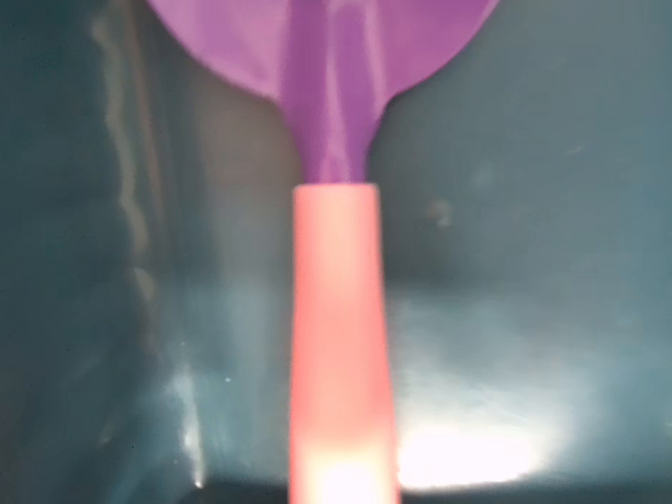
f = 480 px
How far away from the viewer does pixel 461,130 sit?
Answer:
10.0 centimeters
How far do you reckon pixel 348,440 is from pixel 294,102?
Answer:
6.2 centimeters
Tell me if pixel 421,128 is beyond 20 centimeters from the camera. Return a boolean.
Answer:
false
Which one's further back, pixel 564,329 or pixel 38,166?
Answer:
pixel 564,329
What's the depth of pixel 294,102 in this frame?
Answer:
9.4 centimeters
How much distance separates the camera from pixel 533,168?
Answer:
10.0 centimeters
Depth of pixel 348,440 from the viewer?
Answer:
9.3 centimeters
